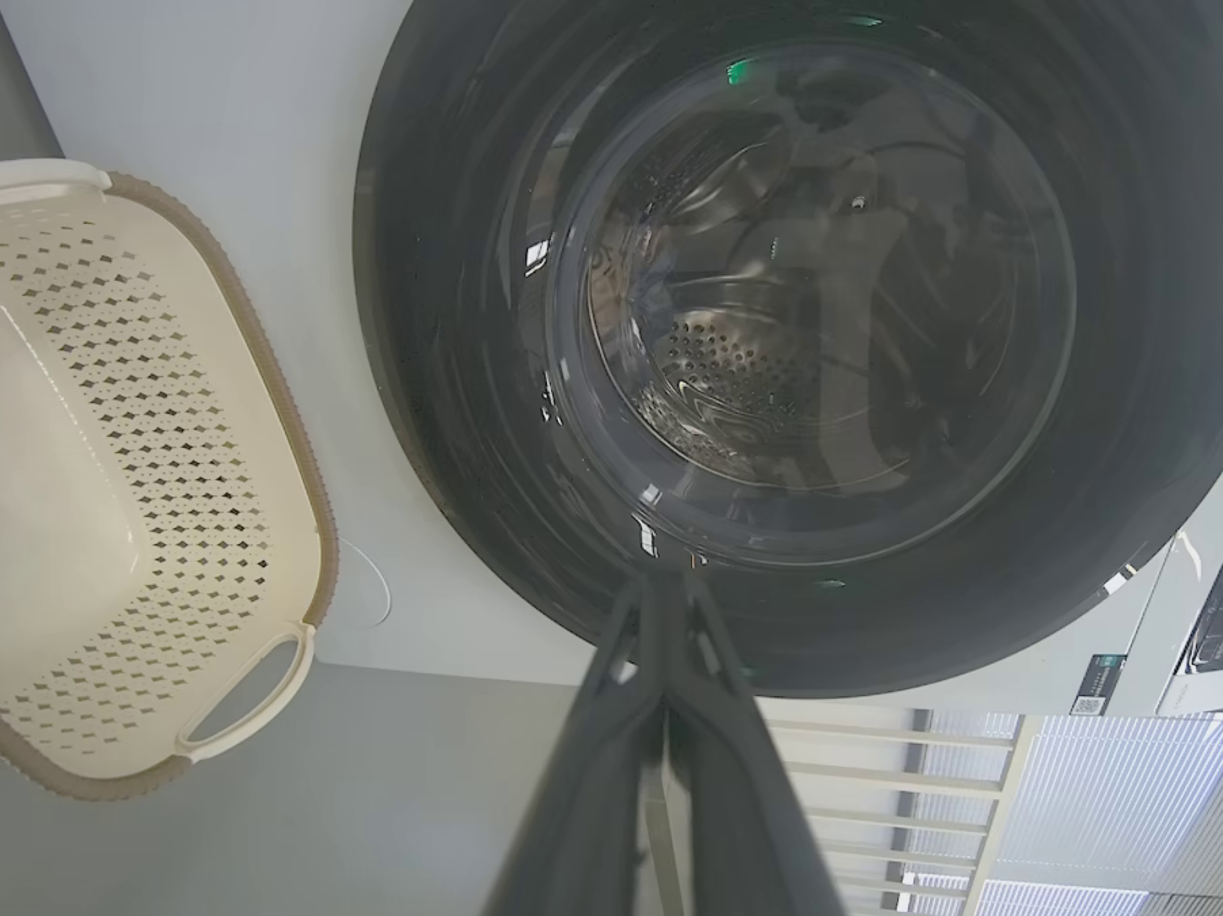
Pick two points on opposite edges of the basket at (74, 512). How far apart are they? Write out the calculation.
Real size: about 28.5 cm
Edge pixels: (74, 162), (74, 795)
Apparent size = 795 - 162 = 633 px
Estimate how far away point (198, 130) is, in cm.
34.8
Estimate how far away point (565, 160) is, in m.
0.327
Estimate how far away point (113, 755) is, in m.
0.333
